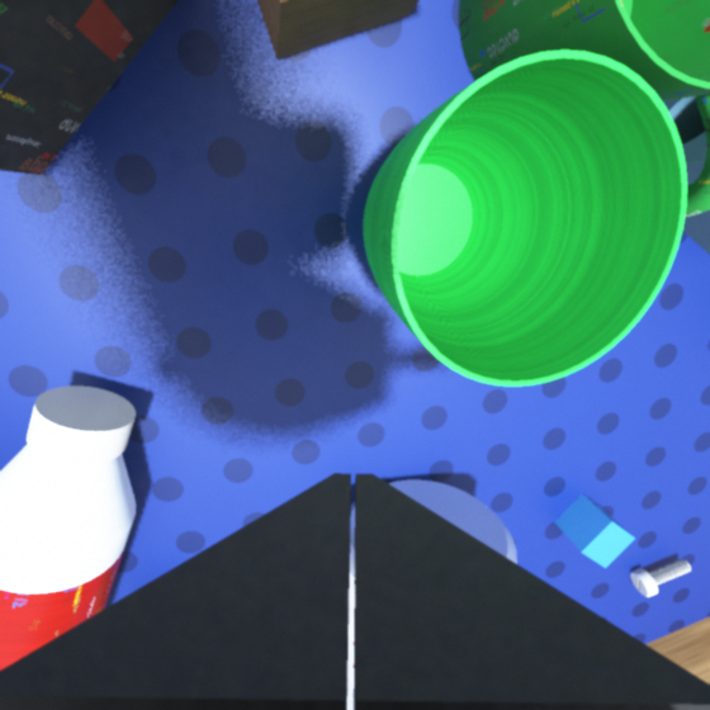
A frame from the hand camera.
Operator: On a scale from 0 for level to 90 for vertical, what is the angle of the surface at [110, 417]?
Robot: Around 90°
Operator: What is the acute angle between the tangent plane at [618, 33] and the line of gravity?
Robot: Around 3°
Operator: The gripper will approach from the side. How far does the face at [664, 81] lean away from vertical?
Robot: Around 3°
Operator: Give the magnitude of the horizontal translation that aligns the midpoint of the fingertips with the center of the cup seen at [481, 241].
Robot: Around 7.2 centimetres
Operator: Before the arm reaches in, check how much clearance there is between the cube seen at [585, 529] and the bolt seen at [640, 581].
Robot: Around 5.5 centimetres
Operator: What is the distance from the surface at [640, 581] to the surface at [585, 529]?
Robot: Around 8.0 centimetres
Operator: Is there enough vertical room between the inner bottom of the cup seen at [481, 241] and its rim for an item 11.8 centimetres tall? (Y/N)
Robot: N
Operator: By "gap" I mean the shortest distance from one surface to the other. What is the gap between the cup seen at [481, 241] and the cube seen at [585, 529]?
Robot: Around 15.1 centimetres
